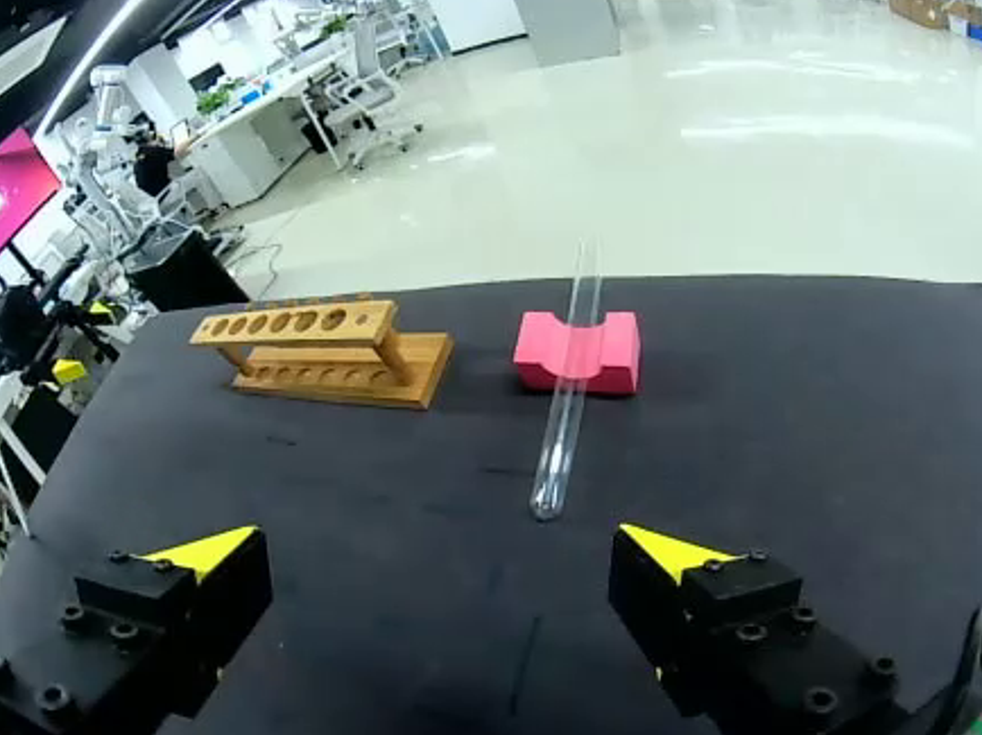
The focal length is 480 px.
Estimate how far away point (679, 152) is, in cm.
185.6
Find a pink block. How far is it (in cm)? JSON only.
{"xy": [605, 349], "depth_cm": 29.5}
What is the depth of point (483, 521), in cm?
29.0
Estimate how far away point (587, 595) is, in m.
0.236
